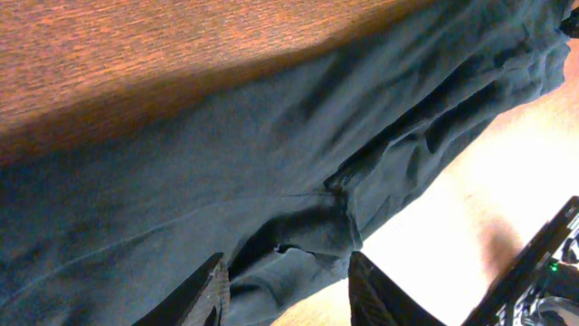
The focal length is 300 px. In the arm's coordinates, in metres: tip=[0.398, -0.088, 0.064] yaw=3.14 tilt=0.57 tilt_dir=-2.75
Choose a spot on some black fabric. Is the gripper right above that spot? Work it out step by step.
Black fabric: at (264, 180)
Where the gripper would land: (217, 196)
Offset right in the image ≈ 0.028 m
Offset up in the image ≈ 0.004 m
Image right, in the arm's axes = (cos(yaw), sin(yaw)) = (cos(3.14), sin(3.14)) = (-1.000, 0.002)
Image up, in the arm's axes = (-sin(yaw), cos(yaw)) = (-0.002, -1.000)
Move = offset right · image right + offset up · image up = 0.028 · (-1.000, 0.002) + 0.004 · (-0.002, -1.000) = (-0.028, -0.004) m
New position = tip + move = (0.398, -0.088) + (-0.028, -0.004) = (0.370, -0.092) m
Length of the move = √((-0.028)² + (-0.004)²) = 0.028 m
Lined up (within 0.02 m)? 0.028 ≥ 0.02, so no
